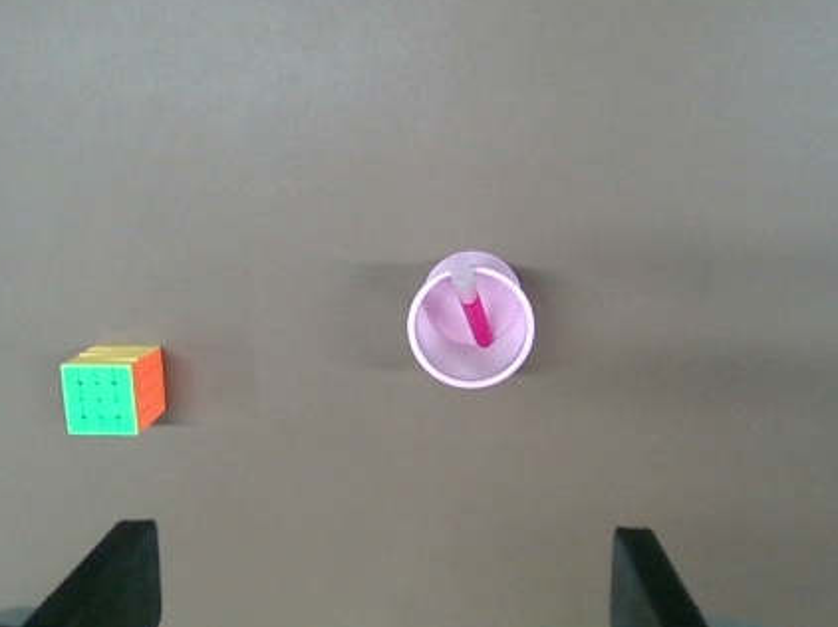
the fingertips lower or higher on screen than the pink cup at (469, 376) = lower
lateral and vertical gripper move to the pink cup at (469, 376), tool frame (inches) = right 1.4; down 1.6
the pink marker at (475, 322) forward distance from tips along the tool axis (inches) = 17.2
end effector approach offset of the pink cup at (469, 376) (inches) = 15.8
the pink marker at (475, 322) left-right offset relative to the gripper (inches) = right 1.6
